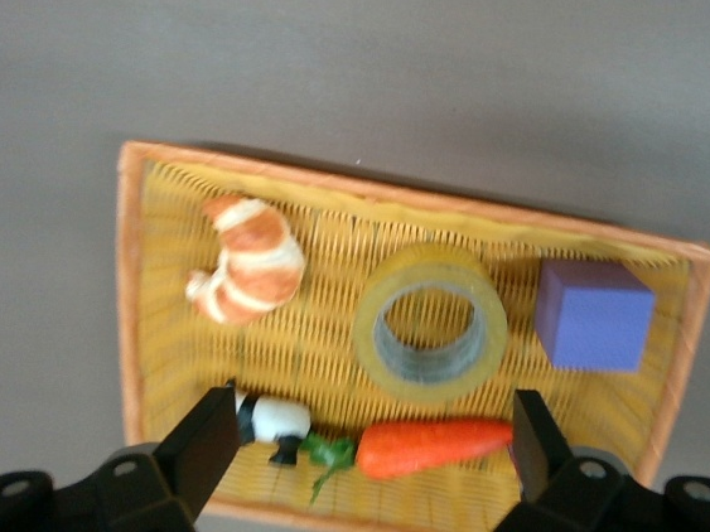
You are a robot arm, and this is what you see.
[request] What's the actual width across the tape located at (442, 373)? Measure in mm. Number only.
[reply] 110
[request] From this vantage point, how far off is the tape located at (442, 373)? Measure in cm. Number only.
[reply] 37
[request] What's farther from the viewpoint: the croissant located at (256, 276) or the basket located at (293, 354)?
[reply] basket
